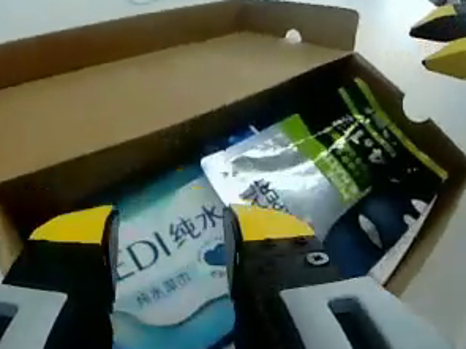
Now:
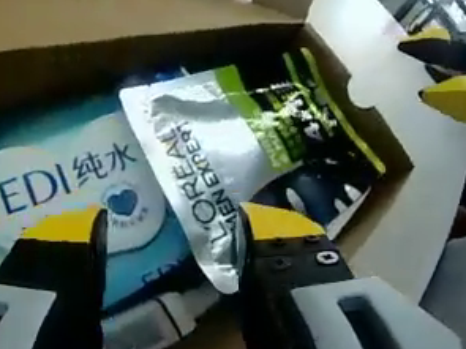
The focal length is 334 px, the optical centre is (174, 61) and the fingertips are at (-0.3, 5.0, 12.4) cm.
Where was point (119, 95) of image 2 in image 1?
[200, 163]
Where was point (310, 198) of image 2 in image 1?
[381, 220]
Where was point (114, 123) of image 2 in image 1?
[199, 189]
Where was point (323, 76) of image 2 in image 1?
[378, 100]
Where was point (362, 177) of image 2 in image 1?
[427, 188]
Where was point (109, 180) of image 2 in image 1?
[203, 239]
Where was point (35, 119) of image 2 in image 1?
[129, 195]
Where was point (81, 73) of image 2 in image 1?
[162, 151]
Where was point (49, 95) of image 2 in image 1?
[138, 174]
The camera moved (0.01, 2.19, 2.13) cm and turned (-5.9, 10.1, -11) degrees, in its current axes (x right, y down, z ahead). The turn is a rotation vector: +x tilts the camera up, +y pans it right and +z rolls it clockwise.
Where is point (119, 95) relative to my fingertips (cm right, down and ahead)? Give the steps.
Match in image 1: (200, 163)
Lens distortion: too large to triangulate
Depth by eye ≈ 18.8 cm
Right of the camera = (x - centre x) · depth / focal length = (119 - 174) · 18.8 / 334 = -3.1 cm
Down from the camera = (y - centre y) · depth / focal length = (95 - 61) · 18.8 / 334 = 1.9 cm
Offset = (right, down, depth) - fingertips = (-3.1, 1.9, 18.8) - (-0.3, 5.0, 12.4) = (-2.8, -3.1, 6.4) cm
Between the fingers? no
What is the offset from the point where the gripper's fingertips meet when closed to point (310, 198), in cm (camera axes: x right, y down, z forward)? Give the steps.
Match in image 1: (381, 220)
Lens distortion: too large to triangulate
Depth by eye ≈ 16.8 cm
Right of the camera ≈ 7.7 cm
Down from the camera ≈ 7.8 cm
Offset = (right, down, depth) - fingertips = (7.7, 7.8, 16.8) - (-0.3, 5.0, 12.4) = (8.0, 2.8, 4.4) cm
Between the fingers? no
